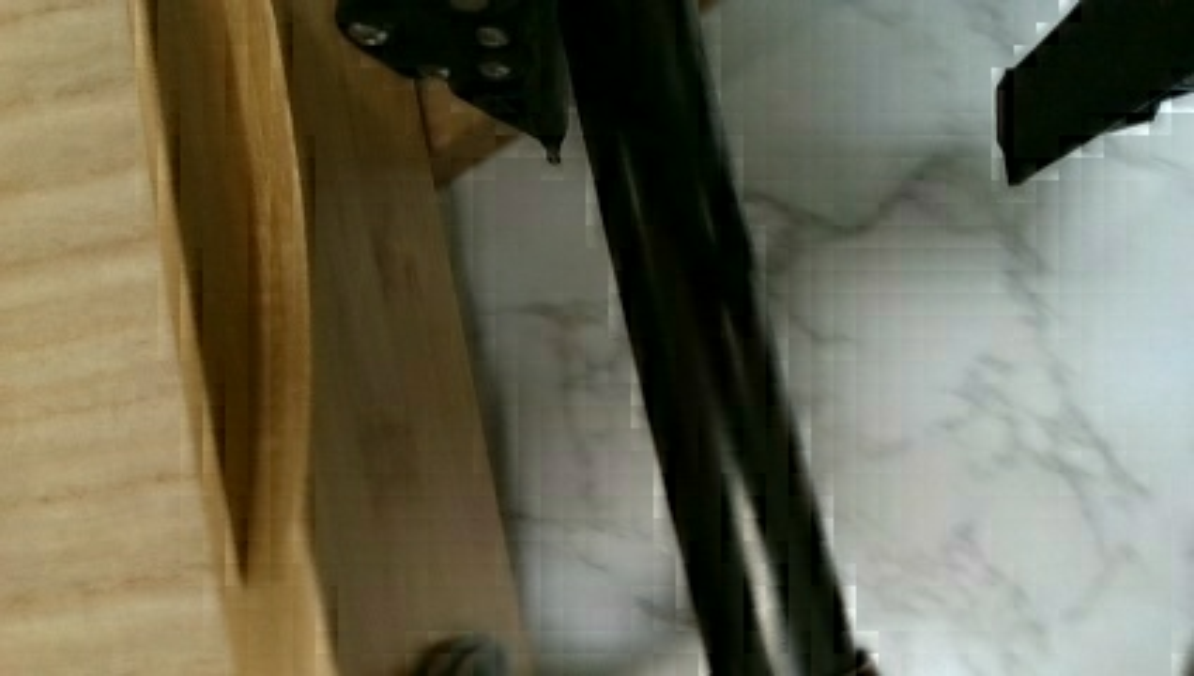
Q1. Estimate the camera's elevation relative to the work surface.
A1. 21.6 cm

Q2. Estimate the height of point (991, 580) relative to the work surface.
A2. 0.0 cm

